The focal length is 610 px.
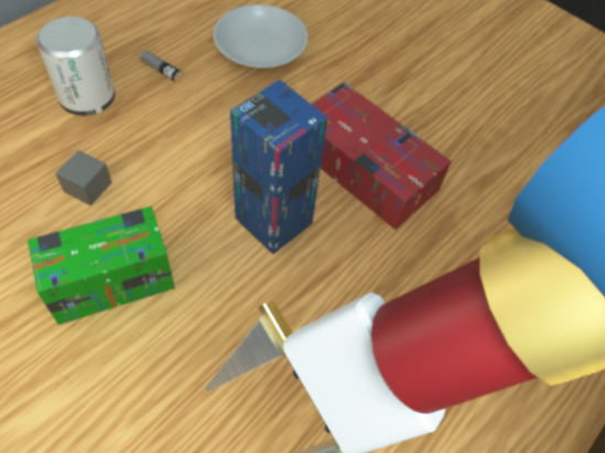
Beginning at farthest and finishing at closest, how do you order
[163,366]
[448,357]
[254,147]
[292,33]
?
[292,33] → [163,366] → [254,147] → [448,357]

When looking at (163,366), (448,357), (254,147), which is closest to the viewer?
(448,357)

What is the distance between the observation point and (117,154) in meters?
0.79

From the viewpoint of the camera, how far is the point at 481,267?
0.841 ft

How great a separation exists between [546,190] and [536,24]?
0.89m

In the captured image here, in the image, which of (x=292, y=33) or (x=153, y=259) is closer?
(x=153, y=259)

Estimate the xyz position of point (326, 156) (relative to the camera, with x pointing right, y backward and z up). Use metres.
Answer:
(0.031, -0.771, 0.089)

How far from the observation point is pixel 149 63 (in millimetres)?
868

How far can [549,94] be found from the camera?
0.91 m

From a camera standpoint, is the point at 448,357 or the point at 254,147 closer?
the point at 448,357

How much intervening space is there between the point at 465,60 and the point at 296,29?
0.865 feet

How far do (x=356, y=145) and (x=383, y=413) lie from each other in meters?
0.47

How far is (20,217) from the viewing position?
73.3 cm

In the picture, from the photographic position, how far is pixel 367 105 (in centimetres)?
78.3

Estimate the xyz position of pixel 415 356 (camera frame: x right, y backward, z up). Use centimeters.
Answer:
(5.1, -27.5, -5.8)

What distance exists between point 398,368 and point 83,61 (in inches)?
24.39

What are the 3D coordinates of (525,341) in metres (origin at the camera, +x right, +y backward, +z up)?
(0.088, -0.240, -0.045)

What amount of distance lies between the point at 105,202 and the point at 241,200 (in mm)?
178

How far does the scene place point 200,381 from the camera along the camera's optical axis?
641 mm

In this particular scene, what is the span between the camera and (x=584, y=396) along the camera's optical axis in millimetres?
658

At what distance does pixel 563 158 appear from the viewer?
0.712 feet

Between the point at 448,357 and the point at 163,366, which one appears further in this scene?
the point at 163,366

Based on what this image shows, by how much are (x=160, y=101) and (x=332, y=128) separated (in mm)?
255
